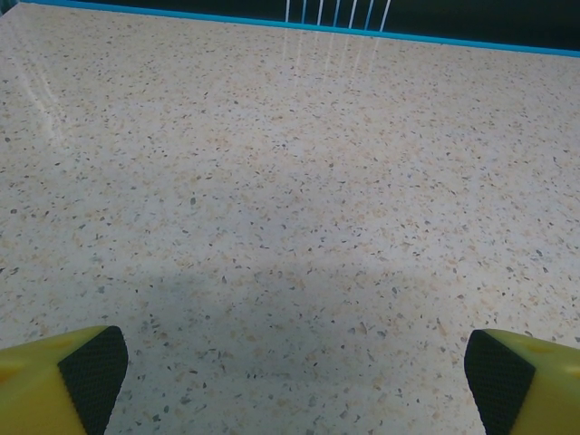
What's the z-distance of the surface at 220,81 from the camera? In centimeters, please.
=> 29.8 cm
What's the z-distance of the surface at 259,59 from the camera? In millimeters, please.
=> 325 mm
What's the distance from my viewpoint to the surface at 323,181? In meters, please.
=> 0.233 m
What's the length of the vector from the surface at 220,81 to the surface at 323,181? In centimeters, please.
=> 13.8 cm
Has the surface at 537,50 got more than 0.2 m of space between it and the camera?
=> yes
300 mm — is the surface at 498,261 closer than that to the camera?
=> yes
